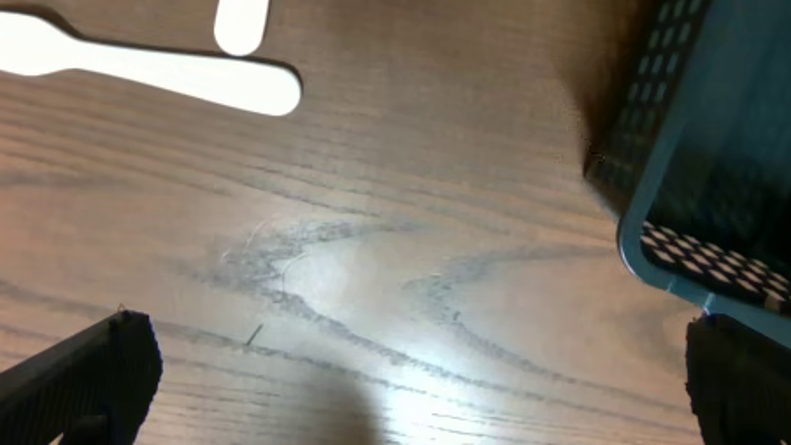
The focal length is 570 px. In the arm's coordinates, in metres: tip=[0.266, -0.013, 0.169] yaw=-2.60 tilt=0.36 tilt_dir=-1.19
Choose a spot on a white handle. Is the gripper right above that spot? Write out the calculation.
White handle: at (248, 86)
Spot straight below the gripper: (388, 173)
Error right in the picture ≈ -0.066 m
Error up in the picture ≈ 0.041 m
Picture right, in the arm's axes = (cos(yaw), sin(yaw)) = (cos(-2.60), sin(-2.60)) = (-0.857, -0.516)
Picture up, in the arm's axes = (-sin(yaw), cos(yaw)) = (0.516, -0.857)
Move = error right * picture right + error up * picture up = -0.066 * (-0.857, -0.516) + 0.041 * (0.516, -0.857) = (0.078, -0.001) m
New position = tip + move = (0.266, -0.013) + (0.078, -0.001) = (0.344, -0.014) m
Distance to move = sqrt(0.078^2 + (-0.001)^2) = 0.078 m
Lined up (within 0.02 m)? 0.078 >= 0.02, so no
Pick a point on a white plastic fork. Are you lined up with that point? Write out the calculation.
White plastic fork: at (7, 39)
Spot straight below the gripper: (388, 173)
Error right in the picture ≈ -0.175 m
Error up in the picture ≈ 0.062 m
Picture right, in the arm's axes = (cos(yaw), sin(yaw)) = (cos(-2.60), sin(-2.60)) = (-0.857, -0.516)
Picture up, in the arm's axes = (-sin(yaw), cos(yaw)) = (0.516, -0.857)
Move = error right * picture right + error up * picture up = -0.175 * (-0.857, -0.516) + 0.062 * (0.516, -0.857) = (0.182, 0.037) m
New position = tip + move = (0.266, -0.013) + (0.182, 0.037) = (0.448, 0.024) m
Distance to move = sqrt(0.182^2 + 0.037^2) = 0.186 m
Lined up (within 0.02 m)? 0.186 >= 0.02, so no
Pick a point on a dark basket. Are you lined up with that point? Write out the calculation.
Dark basket: at (779, 170)
Spot straight below the gripper: (388, 173)
Error right in the picture ≈ 0.195 m
Error up in the picture ≈ 0.002 m
Picture right, in the arm's axes = (cos(yaw), sin(yaw)) = (cos(-2.60), sin(-2.60)) = (-0.857, -0.516)
Picture up, in the arm's axes = (-sin(yaw), cos(yaw)) = (0.516, -0.857)
Move = error right * picture right + error up * picture up = 0.195 * (-0.857, -0.516) + 0.002 * (0.516, -0.857) = (-0.166, -0.102) m
New position = tip + move = (0.266, -0.013) + (-0.166, -0.102) = (0.100, -0.115) m
Distance to move = sqrt((-0.166)^2 + (-0.102)^2) = 0.195 m
Lined up (within 0.02 m)? 0.195 >= 0.02, so no
